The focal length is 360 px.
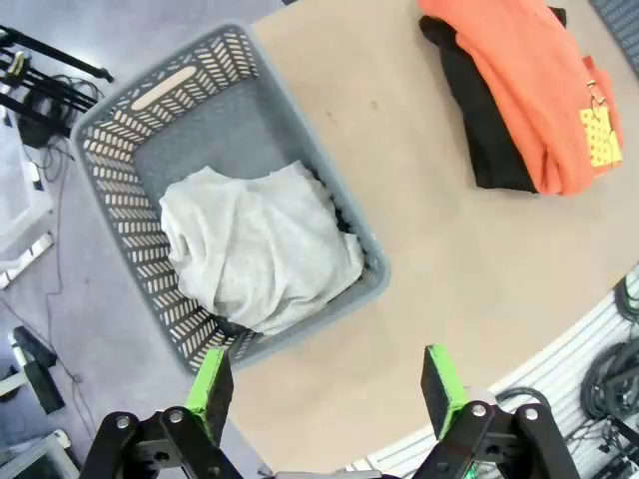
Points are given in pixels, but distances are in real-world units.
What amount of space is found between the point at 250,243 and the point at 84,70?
1.356 meters

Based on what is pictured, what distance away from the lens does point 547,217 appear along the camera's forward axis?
43.0 centimetres

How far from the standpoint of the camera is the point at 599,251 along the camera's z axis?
42.9 cm

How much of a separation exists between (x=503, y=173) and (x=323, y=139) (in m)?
0.223

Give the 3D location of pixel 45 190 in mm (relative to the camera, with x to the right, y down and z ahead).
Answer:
(-1273, -235, 1324)

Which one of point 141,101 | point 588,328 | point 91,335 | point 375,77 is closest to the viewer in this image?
point 141,101

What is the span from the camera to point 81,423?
137.1 cm

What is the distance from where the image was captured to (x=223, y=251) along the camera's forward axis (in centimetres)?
30.3

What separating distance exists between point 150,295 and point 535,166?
1.438 feet

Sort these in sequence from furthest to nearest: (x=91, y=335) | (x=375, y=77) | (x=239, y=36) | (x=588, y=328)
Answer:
(x=91, y=335) → (x=588, y=328) → (x=375, y=77) → (x=239, y=36)

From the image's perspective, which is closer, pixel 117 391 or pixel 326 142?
pixel 326 142

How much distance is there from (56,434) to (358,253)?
1975 millimetres

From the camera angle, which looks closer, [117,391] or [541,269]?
[541,269]

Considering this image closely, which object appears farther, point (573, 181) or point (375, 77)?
point (375, 77)

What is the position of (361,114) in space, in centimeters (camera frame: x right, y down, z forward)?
(5.4, -15.8, 43.0)

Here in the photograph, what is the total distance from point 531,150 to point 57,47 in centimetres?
207.4

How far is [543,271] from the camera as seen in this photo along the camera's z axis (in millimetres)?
432

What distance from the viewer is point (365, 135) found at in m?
0.431

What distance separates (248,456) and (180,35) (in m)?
1.849

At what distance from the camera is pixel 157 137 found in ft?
1.412

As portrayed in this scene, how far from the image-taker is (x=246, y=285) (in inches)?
12.41

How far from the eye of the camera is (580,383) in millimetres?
581

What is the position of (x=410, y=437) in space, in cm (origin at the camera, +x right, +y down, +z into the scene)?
(17.2, 36.8, 58.9)
